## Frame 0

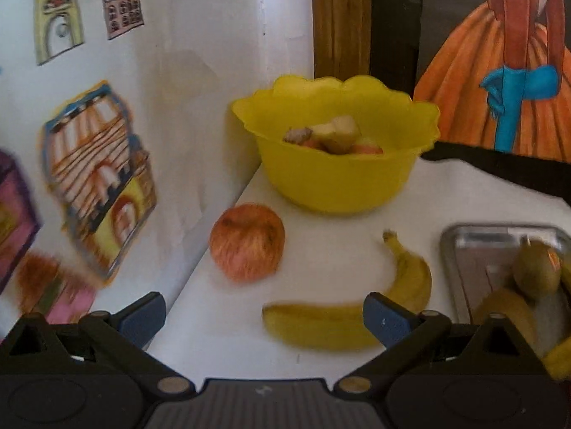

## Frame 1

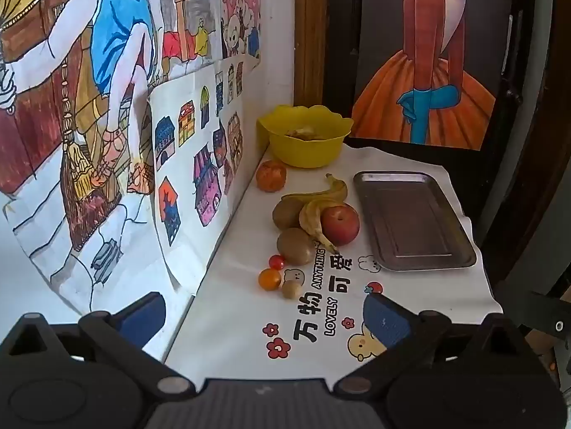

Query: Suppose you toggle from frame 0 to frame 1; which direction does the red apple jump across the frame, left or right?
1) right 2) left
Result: 1) right
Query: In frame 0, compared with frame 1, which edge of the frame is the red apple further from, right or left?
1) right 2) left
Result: 1) right
